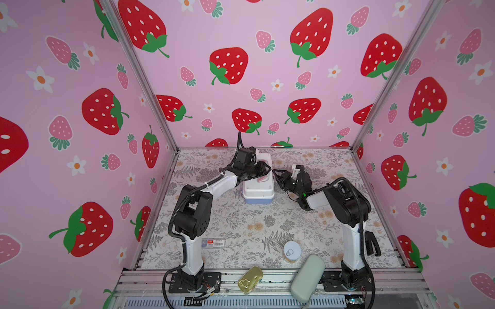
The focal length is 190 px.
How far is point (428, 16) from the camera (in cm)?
71.6
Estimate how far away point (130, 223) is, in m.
0.84
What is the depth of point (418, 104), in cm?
78.6
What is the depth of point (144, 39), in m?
0.80
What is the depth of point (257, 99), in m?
1.03
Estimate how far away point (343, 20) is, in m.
0.75
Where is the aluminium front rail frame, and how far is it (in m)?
(137, 288), 0.751 m
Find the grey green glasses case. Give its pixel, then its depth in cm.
(306, 281), 73.0 cm
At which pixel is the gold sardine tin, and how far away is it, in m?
(250, 280), 0.722 m
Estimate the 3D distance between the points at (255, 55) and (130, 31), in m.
0.52
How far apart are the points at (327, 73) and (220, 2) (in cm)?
55.0
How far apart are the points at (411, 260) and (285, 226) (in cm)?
56.6
